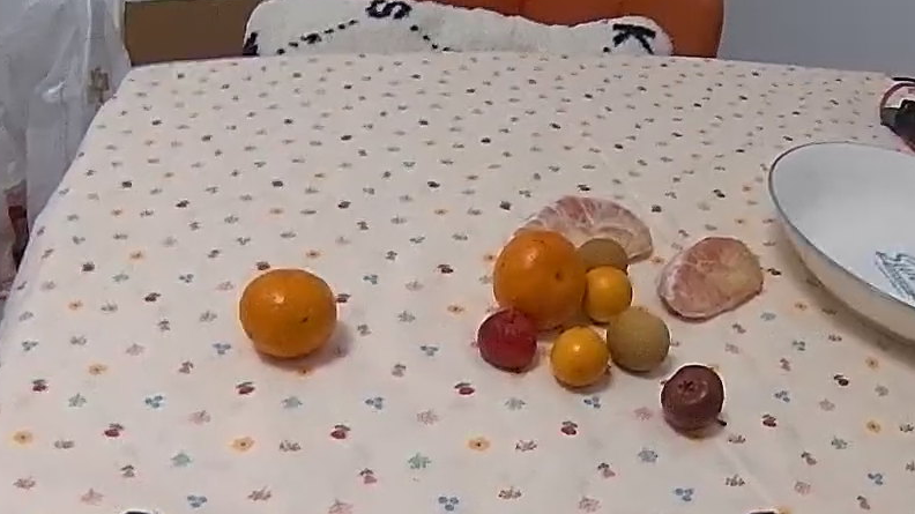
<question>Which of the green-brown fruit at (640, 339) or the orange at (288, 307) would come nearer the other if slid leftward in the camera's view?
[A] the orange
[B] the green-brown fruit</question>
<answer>B</answer>
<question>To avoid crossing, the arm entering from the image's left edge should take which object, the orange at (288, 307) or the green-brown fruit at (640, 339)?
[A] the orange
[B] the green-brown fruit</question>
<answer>A</answer>
